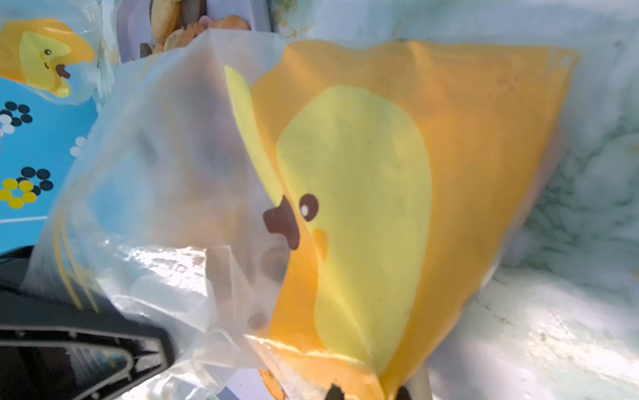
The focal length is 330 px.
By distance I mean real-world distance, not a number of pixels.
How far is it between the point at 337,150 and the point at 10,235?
735mm

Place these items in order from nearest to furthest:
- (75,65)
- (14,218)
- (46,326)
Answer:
(46,326) < (75,65) < (14,218)

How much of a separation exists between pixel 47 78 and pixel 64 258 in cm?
47.0

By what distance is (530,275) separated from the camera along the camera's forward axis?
100 mm

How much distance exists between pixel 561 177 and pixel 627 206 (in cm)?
1.7

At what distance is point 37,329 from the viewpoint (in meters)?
0.129

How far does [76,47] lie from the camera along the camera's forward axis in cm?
48.2

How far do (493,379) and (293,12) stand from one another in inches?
6.90

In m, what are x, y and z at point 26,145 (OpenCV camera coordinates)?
(-0.490, -0.084, 0.631)

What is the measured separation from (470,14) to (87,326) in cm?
16.9

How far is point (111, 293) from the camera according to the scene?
0.135 metres

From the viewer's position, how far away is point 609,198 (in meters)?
0.082

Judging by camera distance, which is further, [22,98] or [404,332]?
[22,98]

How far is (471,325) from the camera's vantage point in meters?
0.119

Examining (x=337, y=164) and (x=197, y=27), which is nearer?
(x=337, y=164)

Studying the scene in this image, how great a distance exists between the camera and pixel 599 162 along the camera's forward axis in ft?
0.271

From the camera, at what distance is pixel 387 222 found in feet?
0.286

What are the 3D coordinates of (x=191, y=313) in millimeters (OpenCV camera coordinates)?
(-48, 41, 132)

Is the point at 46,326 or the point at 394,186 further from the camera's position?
the point at 46,326

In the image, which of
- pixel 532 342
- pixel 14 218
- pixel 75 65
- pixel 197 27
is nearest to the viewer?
pixel 532 342

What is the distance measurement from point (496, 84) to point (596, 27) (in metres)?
0.031

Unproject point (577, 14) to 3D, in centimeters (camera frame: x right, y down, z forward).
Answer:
(6.9, -4.6, 8.2)

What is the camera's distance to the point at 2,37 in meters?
0.439
